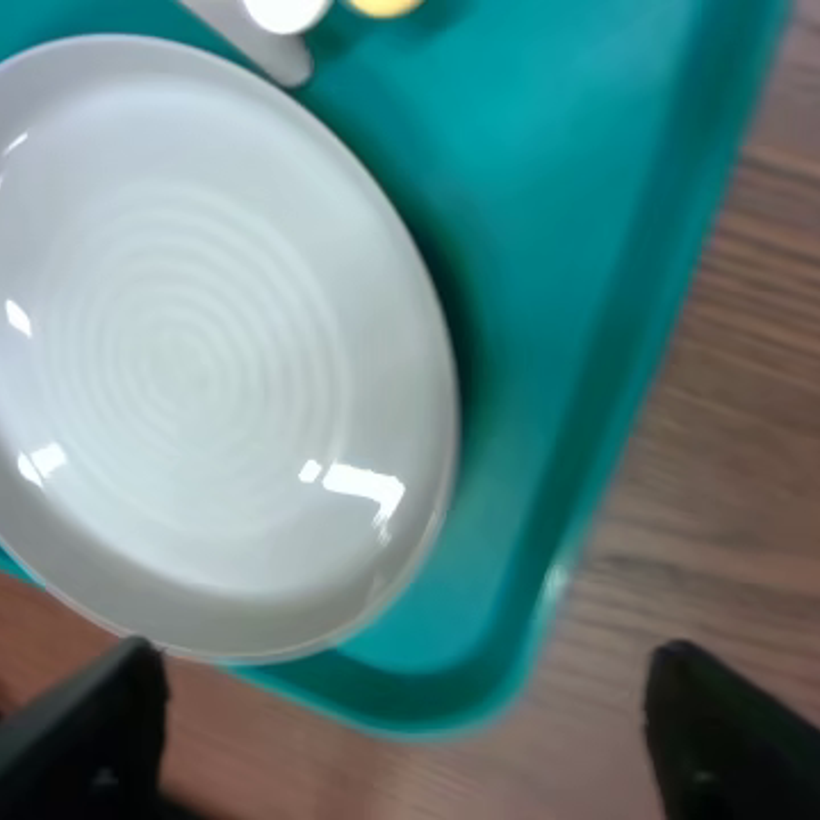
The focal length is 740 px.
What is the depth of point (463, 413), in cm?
20.9
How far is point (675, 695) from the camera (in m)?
0.09
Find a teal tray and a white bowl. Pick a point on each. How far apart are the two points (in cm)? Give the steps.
Teal tray: pixel (538, 117), depth ≈ 17.8 cm
White bowl: pixel (174, 340), depth ≈ 23.0 cm
Gap across the image ≈ 11.5 cm
Depth gap = 23.0 − 17.8 = 5.2 cm
Total distance = √(gap across the image² + depth gap²) = √(11.5² + 5.2²) = 12.6 cm
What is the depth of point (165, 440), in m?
0.24
